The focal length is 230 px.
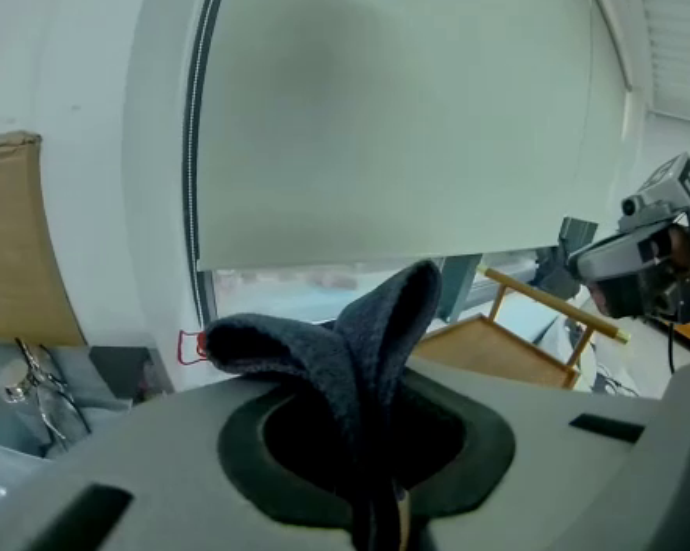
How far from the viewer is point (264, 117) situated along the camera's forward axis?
0.345 meters

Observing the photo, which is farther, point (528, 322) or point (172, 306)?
point (528, 322)

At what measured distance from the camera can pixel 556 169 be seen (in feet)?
2.672

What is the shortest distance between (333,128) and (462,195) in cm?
43.5

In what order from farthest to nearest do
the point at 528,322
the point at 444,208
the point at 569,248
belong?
the point at 569,248, the point at 528,322, the point at 444,208

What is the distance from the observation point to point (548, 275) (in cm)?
120.7

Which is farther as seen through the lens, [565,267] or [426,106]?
[565,267]

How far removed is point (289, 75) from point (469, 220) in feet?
2.099

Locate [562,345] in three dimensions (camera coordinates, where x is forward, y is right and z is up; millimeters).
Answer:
(851, 991, -367)

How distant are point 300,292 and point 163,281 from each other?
63.9 centimetres

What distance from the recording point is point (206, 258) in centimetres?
42.4

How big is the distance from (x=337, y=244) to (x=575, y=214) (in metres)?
1.699

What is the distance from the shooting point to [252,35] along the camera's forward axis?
0.261 meters

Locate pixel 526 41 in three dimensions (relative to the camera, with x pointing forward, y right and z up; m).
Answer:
(0.438, 0.642, 0.792)

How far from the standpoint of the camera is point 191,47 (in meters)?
0.233

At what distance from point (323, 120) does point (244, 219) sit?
243mm

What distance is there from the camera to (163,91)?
205 mm

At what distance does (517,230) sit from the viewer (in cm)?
84.2

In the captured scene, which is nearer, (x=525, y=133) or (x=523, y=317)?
(x=525, y=133)

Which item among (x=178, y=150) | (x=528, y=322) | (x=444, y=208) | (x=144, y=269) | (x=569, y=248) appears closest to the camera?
(x=144, y=269)

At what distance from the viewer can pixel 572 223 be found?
47.38 inches

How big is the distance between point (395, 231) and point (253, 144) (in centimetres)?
38.1

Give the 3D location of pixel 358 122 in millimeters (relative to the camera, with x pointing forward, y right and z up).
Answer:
(412, 25, 307)
